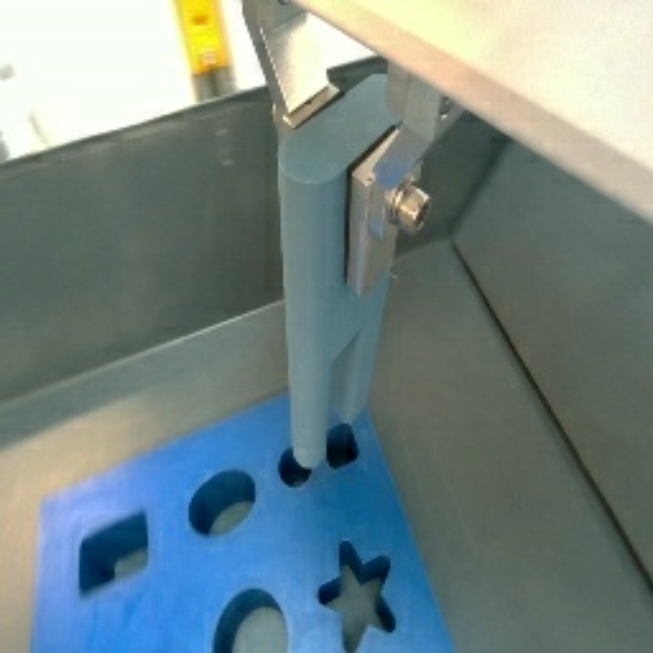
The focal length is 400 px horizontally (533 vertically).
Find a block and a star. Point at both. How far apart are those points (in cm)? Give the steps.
Block: at (174, 547), depth ≈ 24.8 cm
Star: at (358, 603), depth ≈ 27.2 cm
Offset across the image ≈ 12.4 cm
Depth offset = 27.2 - 24.8 = 2.4 cm
Total distance = sqrt(offset across the image^2 + depth offset^2) = sqrt(12.4^2 + 2.4^2) = 12.6 cm
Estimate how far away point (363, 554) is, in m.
0.242
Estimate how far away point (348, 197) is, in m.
0.120
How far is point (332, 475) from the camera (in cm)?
26.6
